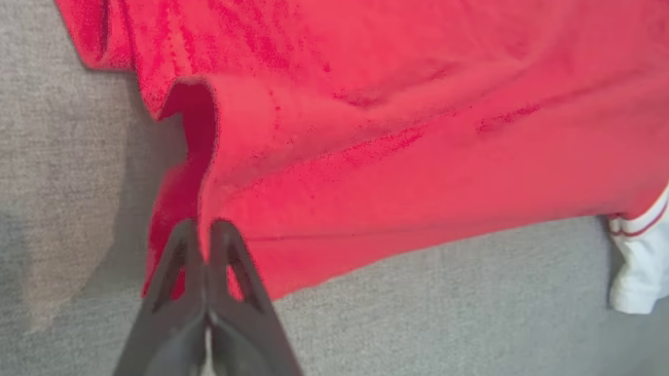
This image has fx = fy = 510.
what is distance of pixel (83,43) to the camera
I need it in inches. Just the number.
5.0

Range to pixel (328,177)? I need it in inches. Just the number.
6.7

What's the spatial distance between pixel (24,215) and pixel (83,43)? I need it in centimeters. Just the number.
4.9

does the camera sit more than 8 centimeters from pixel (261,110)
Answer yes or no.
Yes.

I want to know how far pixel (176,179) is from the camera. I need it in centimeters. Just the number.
14.1

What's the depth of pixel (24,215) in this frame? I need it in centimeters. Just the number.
11.9

